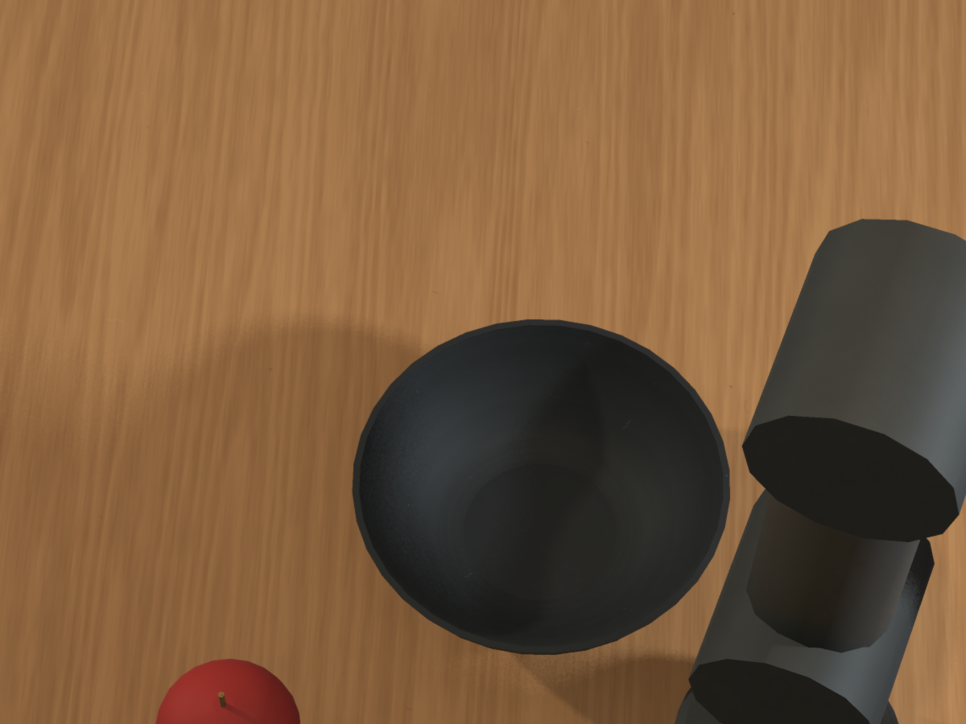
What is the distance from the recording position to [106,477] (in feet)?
4.61

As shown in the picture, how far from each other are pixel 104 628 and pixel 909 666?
349 mm

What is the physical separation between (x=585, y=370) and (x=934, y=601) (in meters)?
0.18

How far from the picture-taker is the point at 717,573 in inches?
54.30

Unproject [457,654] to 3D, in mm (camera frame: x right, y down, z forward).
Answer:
(-11, 126, 1360)

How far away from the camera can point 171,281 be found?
1.46 metres

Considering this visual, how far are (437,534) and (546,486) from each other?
0.178 ft

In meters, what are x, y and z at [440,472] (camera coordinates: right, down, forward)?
(-0.019, 0.049, 1.393)

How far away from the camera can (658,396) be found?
1.38 metres

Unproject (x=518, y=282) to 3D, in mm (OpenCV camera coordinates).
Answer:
(16, -37, 1455)

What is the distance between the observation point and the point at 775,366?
3.368 feet

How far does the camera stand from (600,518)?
138.9 cm

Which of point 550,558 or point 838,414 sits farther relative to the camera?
point 550,558

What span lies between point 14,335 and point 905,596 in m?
0.47

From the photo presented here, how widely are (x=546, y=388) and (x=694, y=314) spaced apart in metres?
0.09

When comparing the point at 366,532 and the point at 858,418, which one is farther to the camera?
the point at 366,532

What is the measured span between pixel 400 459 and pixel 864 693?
0.29 m

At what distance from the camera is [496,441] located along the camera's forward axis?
1.40m

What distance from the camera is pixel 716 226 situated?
4.822 feet

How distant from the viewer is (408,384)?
1.37 metres
